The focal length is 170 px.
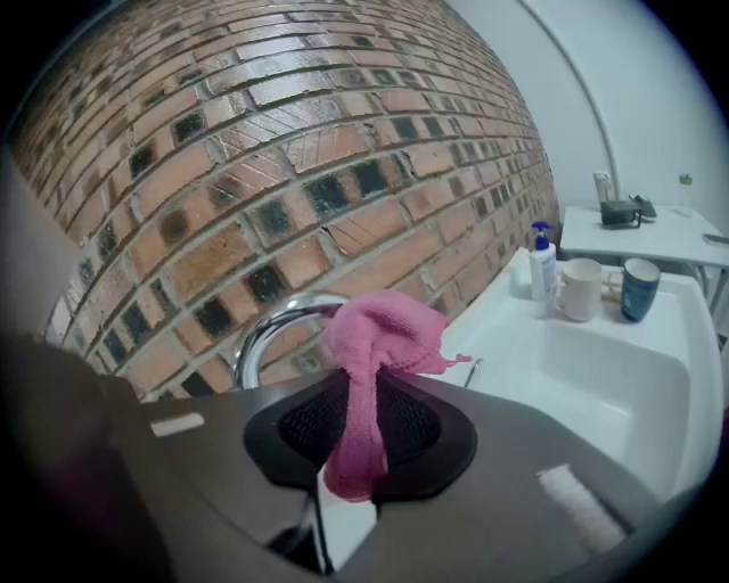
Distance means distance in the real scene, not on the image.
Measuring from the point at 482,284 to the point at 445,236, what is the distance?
0.159 meters

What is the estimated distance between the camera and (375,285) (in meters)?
0.237

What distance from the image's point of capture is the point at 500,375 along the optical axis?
0.700ft

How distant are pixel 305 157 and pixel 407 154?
15.5 centimetres

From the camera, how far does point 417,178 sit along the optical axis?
0.238 m

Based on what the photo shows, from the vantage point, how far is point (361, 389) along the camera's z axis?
0.096 metres

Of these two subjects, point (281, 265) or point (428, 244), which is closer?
point (281, 265)

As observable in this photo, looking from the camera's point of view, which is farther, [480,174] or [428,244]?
[480,174]

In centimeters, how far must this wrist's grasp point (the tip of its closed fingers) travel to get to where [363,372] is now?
1.2

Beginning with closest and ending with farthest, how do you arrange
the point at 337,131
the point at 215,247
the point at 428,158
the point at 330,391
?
the point at 330,391 → the point at 215,247 → the point at 337,131 → the point at 428,158

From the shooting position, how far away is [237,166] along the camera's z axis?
146 millimetres

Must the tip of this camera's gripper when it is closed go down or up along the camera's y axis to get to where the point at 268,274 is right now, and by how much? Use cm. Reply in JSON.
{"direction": "up", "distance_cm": 6.7}

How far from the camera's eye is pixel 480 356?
258mm

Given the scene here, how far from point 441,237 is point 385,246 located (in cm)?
11.2

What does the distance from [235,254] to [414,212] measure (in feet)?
0.808

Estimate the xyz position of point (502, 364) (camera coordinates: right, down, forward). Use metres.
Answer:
(0.227, 0.128, 0.225)

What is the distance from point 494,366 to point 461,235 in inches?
9.45

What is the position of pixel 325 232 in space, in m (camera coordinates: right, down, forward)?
(-0.049, -0.066, 0.200)

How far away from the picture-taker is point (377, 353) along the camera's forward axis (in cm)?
10.2

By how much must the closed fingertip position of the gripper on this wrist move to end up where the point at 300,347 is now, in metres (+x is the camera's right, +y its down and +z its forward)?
(-0.078, 0.025, 0.102)

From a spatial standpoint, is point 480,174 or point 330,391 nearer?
point 330,391

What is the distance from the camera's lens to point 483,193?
30.7 cm

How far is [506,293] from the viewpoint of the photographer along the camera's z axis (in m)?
0.329

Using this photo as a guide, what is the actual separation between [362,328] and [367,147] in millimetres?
240

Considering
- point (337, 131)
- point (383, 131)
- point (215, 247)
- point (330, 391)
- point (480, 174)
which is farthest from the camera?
point (480, 174)

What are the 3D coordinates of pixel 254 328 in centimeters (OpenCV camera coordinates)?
(-8.0, 3.0, 11.0)

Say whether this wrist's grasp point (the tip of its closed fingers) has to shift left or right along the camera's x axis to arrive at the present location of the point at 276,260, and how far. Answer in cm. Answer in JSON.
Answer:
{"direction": "left", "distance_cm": 9.5}
